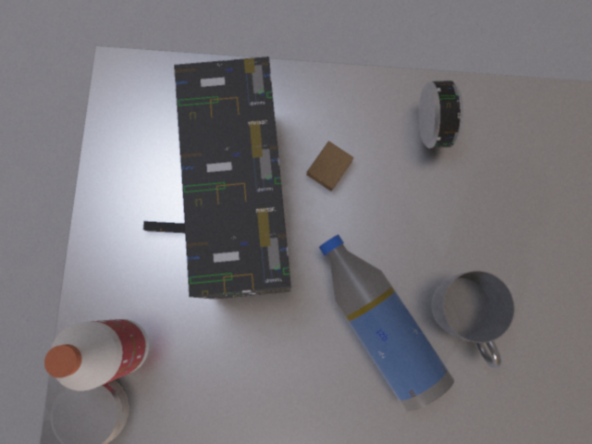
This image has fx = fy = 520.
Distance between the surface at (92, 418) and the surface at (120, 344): 129 millimeters
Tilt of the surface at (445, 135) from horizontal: 58°
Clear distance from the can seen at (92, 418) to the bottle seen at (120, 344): 4 millimeters
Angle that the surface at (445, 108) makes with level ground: 11°
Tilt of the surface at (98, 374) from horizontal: 59°
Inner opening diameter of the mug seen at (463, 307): 82 millimeters
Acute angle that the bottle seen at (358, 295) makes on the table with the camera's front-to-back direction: 37°
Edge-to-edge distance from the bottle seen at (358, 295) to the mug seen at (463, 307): 25 millimeters
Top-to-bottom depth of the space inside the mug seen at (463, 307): 65 millimeters
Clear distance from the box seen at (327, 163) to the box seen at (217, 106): 36 millimeters
